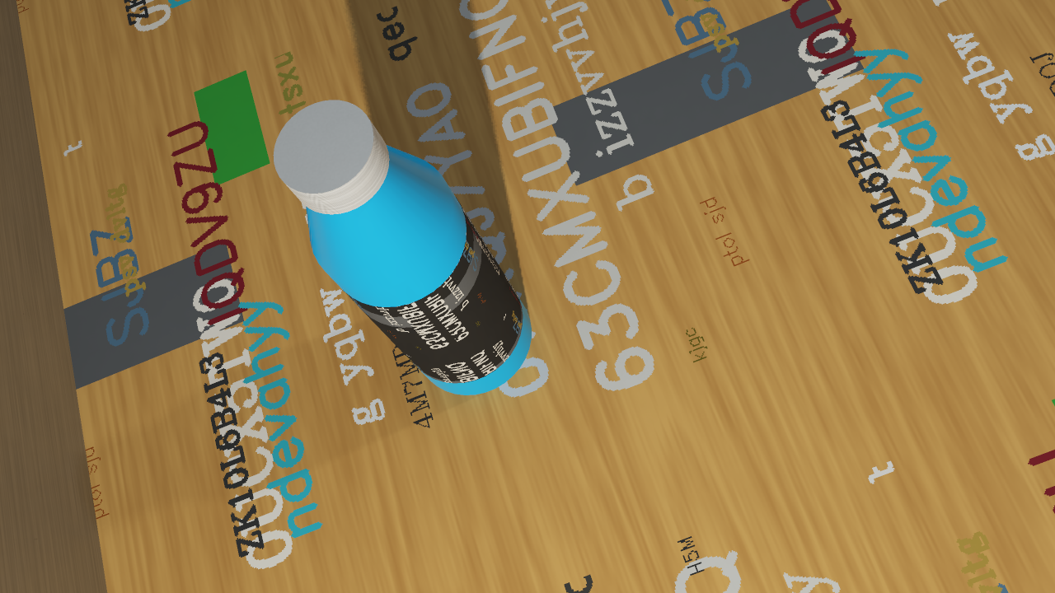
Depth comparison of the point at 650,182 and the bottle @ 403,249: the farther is the point at 650,182.
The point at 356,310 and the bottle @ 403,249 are 14 cm apart.
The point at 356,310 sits 49 cm from the camera.
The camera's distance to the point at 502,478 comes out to 45 cm.
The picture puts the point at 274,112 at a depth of 54 cm.
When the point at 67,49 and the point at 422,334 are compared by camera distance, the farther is the point at 67,49.
